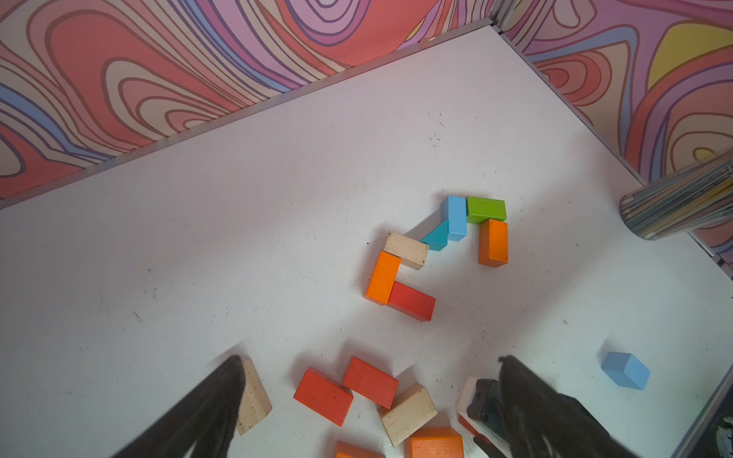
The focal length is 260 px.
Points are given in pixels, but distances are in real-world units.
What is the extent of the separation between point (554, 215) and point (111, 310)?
64.0 cm

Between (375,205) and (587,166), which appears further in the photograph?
(587,166)

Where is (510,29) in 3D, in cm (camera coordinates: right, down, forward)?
(35.2, -45.1, 63.0)

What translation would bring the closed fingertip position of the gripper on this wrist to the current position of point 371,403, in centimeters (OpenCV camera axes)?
(0.4, 15.0, 21.0)

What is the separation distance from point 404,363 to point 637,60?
2.144 feet

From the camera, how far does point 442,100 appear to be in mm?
490

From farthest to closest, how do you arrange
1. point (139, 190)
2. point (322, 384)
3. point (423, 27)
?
point (423, 27) > point (139, 190) > point (322, 384)

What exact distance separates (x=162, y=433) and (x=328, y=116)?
0.445 metres

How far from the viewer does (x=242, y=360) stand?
0.998 feet

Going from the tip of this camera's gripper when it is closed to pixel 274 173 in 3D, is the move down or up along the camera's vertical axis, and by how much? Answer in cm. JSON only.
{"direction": "up", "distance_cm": 12.4}

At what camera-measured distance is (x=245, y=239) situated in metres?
0.353

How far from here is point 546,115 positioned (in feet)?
1.672

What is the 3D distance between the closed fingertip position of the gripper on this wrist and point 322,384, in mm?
226

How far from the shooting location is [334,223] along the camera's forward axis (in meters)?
0.378

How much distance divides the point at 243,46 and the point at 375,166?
25.2 cm

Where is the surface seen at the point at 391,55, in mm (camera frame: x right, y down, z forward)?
(48, -324, 523)

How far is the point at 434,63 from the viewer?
524 mm

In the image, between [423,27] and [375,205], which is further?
[423,27]

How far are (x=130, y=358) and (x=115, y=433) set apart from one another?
66 mm

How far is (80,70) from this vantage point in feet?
0.973

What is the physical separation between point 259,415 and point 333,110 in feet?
1.385

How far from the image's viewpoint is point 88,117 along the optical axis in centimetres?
33.2

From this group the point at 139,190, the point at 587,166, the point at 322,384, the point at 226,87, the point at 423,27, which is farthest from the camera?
the point at 423,27

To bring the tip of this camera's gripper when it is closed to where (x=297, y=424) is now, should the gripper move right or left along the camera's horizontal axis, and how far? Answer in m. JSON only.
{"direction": "left", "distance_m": 0.080}

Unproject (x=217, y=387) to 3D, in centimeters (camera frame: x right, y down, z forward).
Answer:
(-4.7, 4.8, 8.0)

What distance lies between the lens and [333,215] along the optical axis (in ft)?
1.252
